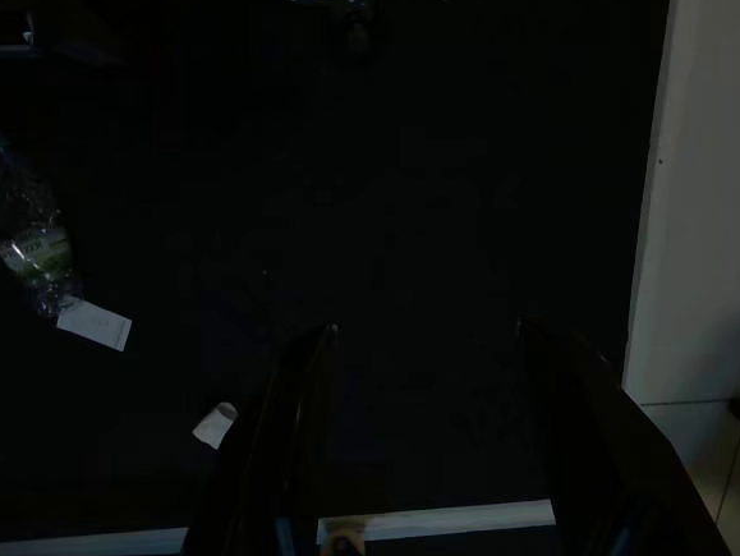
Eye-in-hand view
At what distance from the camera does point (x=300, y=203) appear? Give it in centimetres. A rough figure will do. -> It's about 52 centimetres away.
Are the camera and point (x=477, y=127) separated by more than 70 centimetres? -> no
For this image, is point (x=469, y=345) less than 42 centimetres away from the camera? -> no
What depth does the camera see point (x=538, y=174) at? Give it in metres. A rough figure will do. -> I'd estimate 0.51 metres.
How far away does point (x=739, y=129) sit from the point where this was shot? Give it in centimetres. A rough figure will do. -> 50 centimetres, roughly.
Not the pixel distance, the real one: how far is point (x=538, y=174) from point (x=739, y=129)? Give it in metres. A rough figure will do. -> My estimate is 0.20 metres.
